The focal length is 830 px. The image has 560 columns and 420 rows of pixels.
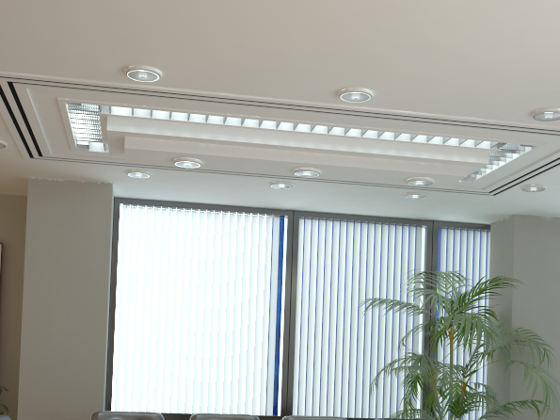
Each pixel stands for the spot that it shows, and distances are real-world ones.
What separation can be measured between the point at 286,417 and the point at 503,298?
3006mm

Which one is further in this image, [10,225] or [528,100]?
[10,225]

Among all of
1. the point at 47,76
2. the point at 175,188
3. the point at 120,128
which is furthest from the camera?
the point at 175,188

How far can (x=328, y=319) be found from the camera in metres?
9.22

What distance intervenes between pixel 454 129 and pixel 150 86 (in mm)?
2186

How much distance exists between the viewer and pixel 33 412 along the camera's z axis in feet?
25.4

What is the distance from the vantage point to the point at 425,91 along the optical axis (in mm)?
5394

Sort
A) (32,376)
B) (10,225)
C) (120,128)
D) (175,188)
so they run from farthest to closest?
1. (10,225)
2. (175,188)
3. (32,376)
4. (120,128)

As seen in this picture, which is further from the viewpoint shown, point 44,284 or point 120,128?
point 44,284

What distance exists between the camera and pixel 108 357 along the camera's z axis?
860 cm

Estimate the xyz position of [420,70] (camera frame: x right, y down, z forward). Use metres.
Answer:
(0.82, -0.80, 5.04)

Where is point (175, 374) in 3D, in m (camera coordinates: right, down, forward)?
(-1.13, 1.76, 8.79)

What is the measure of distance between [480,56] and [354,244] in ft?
15.6

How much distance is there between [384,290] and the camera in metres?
9.38

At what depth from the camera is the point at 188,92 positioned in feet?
18.2

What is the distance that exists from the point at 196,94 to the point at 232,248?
377 cm

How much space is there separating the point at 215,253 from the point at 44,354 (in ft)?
7.13

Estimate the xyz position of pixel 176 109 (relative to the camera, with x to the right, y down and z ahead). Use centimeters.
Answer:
(-71, -68, 593)

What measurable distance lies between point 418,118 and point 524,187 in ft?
7.51

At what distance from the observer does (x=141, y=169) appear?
7700mm

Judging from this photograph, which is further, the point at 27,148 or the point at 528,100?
the point at 27,148

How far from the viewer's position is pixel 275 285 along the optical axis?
916 centimetres

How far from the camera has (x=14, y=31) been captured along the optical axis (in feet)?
15.5
